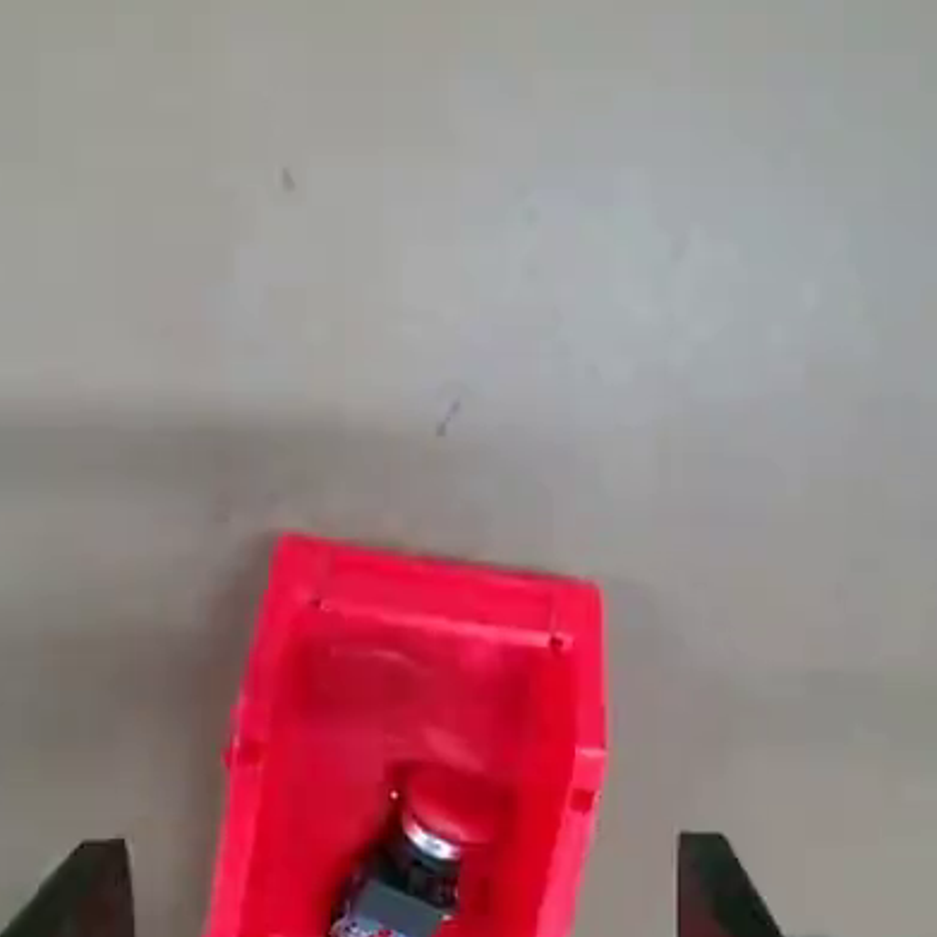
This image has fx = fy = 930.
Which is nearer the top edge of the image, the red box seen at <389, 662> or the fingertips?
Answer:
The red box seen at <389, 662>.
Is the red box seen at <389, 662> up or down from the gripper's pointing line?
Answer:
Down.
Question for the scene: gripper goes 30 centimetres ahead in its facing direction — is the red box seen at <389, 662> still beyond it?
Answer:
No.
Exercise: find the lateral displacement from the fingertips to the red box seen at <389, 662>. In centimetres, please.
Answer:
1.9 centimetres to the left.
